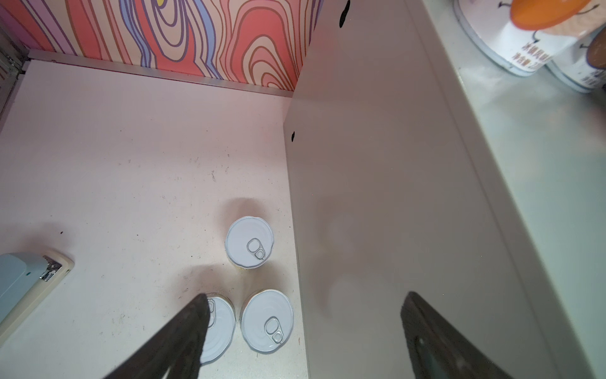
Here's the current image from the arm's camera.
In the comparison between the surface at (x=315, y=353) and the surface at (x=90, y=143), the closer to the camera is the surface at (x=315, y=353).
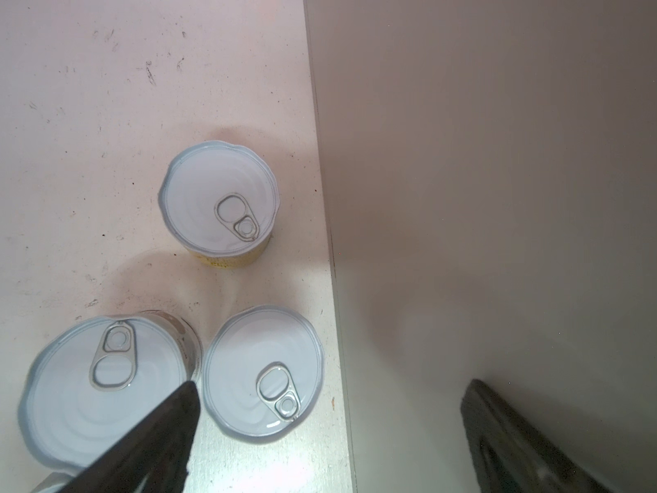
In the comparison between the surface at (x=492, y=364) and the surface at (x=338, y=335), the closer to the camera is the surface at (x=492, y=364).
